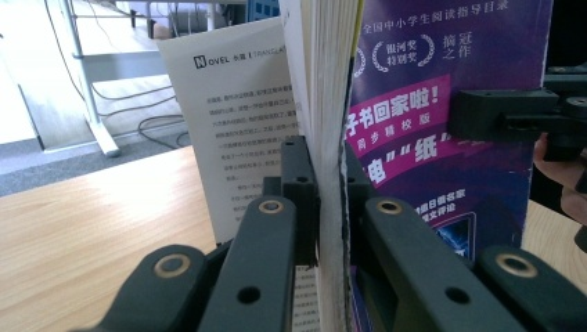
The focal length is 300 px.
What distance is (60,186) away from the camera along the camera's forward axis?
1.215ft

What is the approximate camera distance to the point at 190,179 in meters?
0.41

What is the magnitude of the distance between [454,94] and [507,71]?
2.6cm

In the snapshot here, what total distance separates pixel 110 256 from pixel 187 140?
143.2cm

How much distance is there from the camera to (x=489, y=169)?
6.32 inches

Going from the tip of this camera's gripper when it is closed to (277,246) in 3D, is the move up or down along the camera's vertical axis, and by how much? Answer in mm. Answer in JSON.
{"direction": "down", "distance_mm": 21}

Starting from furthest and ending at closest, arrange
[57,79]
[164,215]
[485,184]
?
1. [57,79]
2. [164,215]
3. [485,184]

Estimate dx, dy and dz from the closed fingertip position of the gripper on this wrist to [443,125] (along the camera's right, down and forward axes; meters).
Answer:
(0.071, -0.016, 0.044)

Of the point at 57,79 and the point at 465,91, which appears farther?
the point at 57,79

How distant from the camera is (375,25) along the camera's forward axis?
0.413ft

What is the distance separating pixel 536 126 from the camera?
13.9 centimetres

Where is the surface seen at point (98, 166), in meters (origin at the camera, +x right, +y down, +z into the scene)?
(-0.891, 0.002, 1.367)

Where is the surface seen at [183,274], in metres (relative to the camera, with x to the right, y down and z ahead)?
(-0.021, 0.021, 0.057)

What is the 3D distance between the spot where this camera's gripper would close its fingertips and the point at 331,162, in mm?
28

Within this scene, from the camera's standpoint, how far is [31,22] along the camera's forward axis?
2279 mm

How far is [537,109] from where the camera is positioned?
137 millimetres

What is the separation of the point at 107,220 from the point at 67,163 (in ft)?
4.34

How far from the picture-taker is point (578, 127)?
0.14 meters

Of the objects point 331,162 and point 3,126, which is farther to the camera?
point 3,126

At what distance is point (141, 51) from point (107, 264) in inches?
63.83

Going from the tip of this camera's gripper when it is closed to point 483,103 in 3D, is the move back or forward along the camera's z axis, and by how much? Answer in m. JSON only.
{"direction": "forward", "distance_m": 0.027}

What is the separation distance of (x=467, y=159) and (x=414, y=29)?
0.242 feet

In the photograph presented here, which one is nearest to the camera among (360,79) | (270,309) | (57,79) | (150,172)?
(270,309)

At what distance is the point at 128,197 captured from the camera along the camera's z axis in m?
0.37

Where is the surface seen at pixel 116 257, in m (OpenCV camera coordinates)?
(-0.175, 0.091, 0.296)

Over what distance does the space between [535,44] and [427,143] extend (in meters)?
0.06

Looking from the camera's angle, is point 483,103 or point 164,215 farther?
point 164,215
